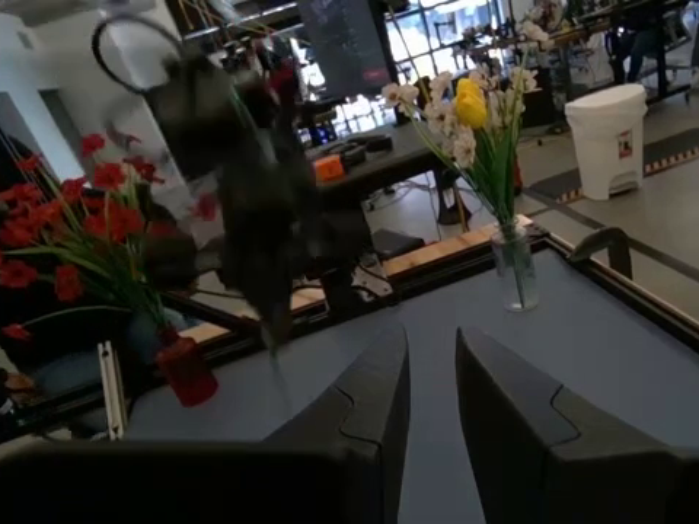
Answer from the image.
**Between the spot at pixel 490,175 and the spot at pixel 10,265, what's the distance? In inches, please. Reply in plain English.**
I'd say 23.6 inches.

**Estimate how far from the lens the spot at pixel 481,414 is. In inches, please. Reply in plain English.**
Depth: 3.2 inches.

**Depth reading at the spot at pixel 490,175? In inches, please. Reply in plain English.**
Looks like 22.6 inches.

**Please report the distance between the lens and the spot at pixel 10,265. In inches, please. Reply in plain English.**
I'd estimate 24.1 inches.

